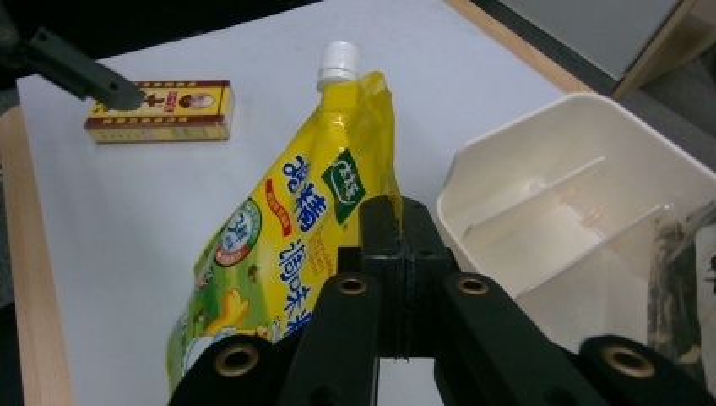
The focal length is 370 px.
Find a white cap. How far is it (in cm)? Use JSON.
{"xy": [341, 56], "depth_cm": 17.3}
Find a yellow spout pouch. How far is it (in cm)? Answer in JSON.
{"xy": [264, 266], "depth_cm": 18.3}
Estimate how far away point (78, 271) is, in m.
0.269
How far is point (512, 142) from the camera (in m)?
0.254
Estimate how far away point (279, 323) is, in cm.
15.6
